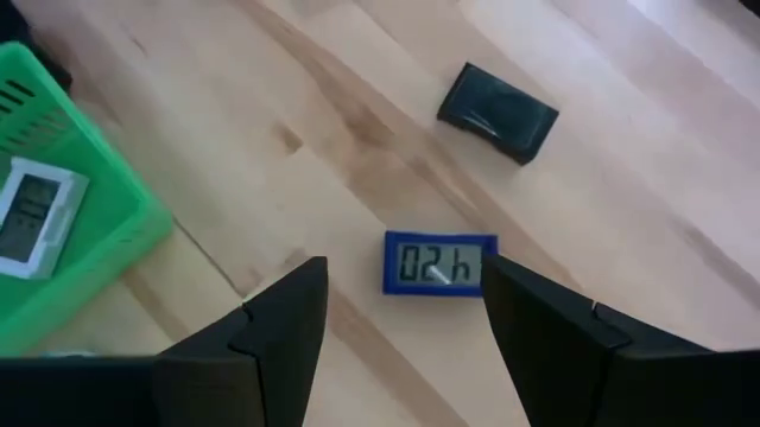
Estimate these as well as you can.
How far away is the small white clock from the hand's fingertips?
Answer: approx 0.225 meters
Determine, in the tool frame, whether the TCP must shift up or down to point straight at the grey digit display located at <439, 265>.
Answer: Move down.
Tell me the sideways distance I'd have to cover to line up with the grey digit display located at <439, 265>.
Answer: My estimate is 0.023 meters right.
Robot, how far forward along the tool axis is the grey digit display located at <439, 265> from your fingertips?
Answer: Looks like 0.090 meters.
